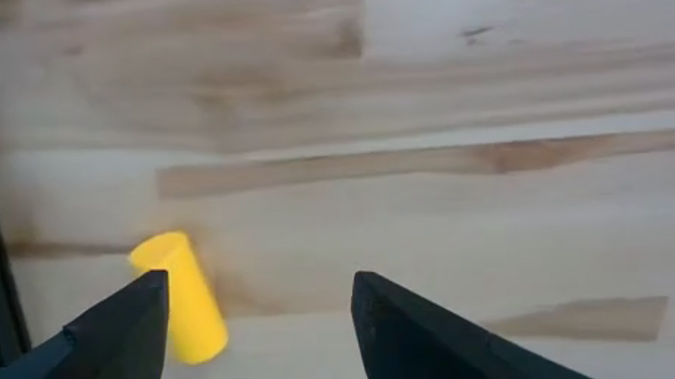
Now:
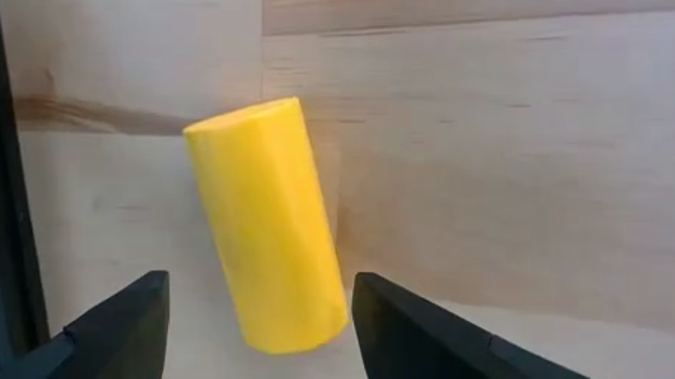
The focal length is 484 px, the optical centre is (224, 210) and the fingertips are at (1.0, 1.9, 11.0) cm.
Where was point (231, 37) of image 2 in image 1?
[140, 202]
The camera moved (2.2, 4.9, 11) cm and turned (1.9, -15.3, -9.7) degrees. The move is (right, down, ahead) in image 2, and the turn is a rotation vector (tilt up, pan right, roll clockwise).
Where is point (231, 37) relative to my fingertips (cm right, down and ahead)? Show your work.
Match in image 1: (140, 202)
Lens distortion: small
Without the rotation = (140, 202) rotated by (-1.9, 15.3, 9.7) degrees = (271, 215)
Disparity in y = 215 - 37 = 178 px
Pixels from centre = 215 - 210 = 5 px
Depth = (focal length * move down - pixels from centre * move ahead) / disparity = (484 * 4.9 - 5 * 11) / 178 = (2371.6 - 55) / 178 = 2316.6 / 178 = 13.0 cm
Right of the camera = (x - centre x) * depth / focal length = (231 - 224) * 13.0 / 484 = 0.2 cm
Down from the camera = (y - centre y) * depth / focal length = (37 - 210) * 13.0 / 484 = -4.6 cm
From the fingertips = (right, down, depth) - fingertips = (0.2, -4.6, 13.0) - (1.0, 1.9, 11.0) = (-0.8, -6.5, 2.0) cm
Between the fingers? no
